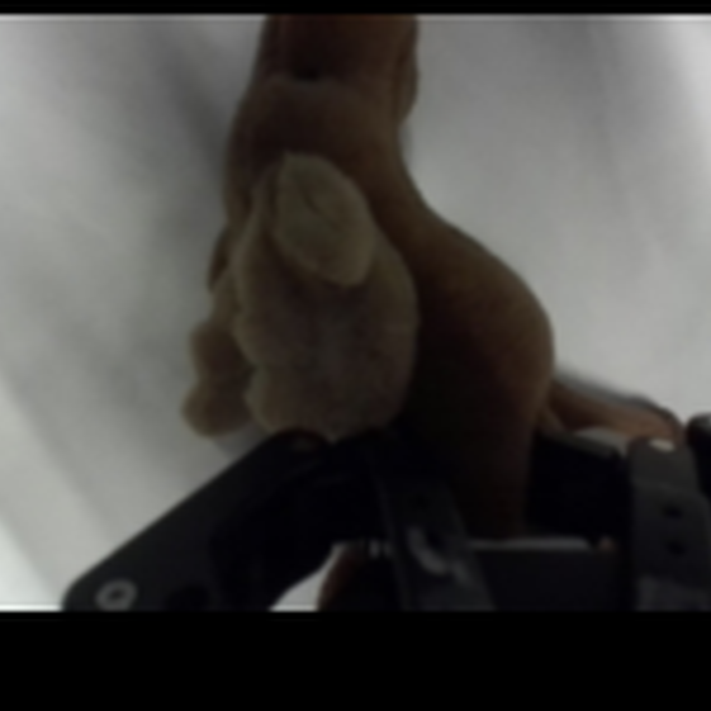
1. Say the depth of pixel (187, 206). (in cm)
The camera sees pixel (187, 206) at a depth of 16.8cm.
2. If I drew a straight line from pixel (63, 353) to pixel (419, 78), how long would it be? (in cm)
The segment joining pixel (63, 353) and pixel (419, 78) has a length of 13.7cm.
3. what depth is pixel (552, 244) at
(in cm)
The camera sees pixel (552, 244) at a depth of 18.5cm.
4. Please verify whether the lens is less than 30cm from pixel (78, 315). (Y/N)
Y
